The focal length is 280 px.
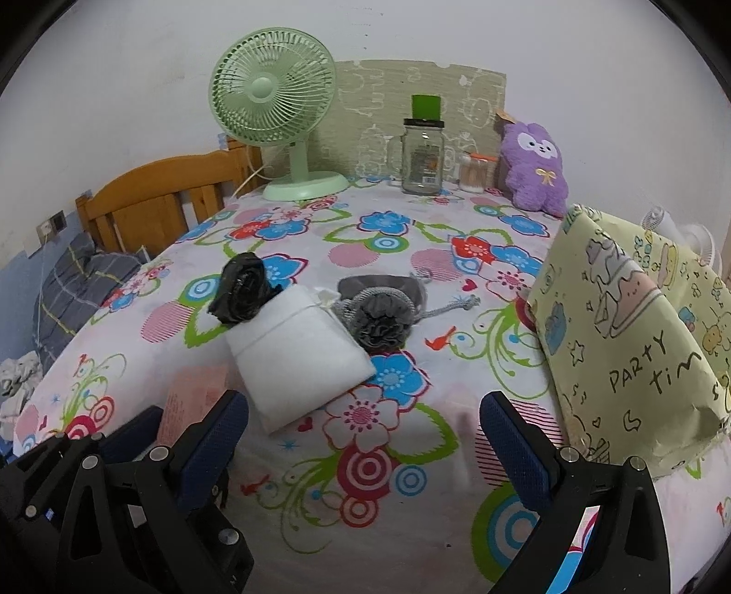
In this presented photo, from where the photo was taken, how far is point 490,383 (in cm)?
15.8

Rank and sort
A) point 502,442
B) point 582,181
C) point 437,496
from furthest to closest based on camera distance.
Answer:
point 582,181, point 437,496, point 502,442

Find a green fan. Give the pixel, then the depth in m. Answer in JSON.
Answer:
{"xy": [274, 90], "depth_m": 0.325}

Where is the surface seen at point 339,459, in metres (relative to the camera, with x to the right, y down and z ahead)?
(-0.013, 0.081, 0.124)

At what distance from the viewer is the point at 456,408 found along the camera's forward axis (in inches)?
5.73

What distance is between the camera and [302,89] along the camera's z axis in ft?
1.097

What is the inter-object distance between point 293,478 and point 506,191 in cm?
62.5

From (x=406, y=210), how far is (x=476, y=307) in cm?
23.8

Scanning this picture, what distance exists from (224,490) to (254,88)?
47.2cm

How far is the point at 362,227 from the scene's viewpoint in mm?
355

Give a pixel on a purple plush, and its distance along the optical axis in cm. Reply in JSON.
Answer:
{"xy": [536, 168], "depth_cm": 41.7}

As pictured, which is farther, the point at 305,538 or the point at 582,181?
the point at 582,181

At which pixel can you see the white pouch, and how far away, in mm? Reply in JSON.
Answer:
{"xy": [297, 352], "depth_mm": 153}

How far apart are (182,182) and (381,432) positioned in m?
0.812

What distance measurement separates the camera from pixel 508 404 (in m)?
0.094

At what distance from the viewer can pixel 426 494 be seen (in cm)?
10.7

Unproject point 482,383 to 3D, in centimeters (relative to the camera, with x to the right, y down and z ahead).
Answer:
(7.3, 5.2, 15.9)

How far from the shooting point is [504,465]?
80 mm

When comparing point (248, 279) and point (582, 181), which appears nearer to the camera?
point (248, 279)

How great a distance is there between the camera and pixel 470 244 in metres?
0.313

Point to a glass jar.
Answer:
[423, 155]
